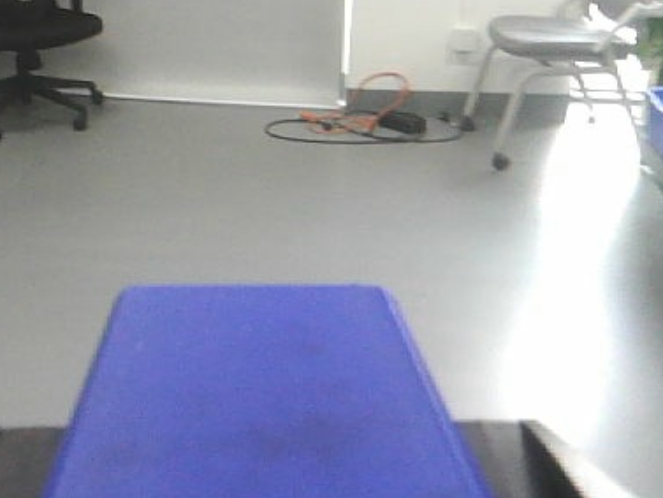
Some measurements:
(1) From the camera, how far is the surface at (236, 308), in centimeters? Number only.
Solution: 11.0
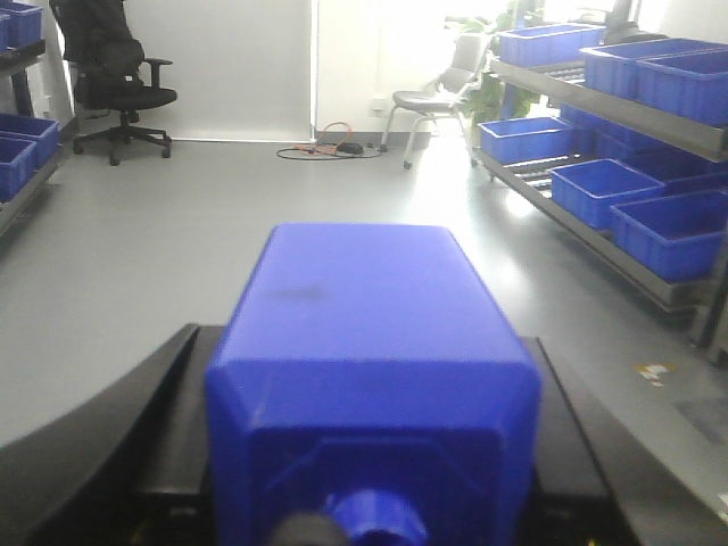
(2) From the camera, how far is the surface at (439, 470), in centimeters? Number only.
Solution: 6.9
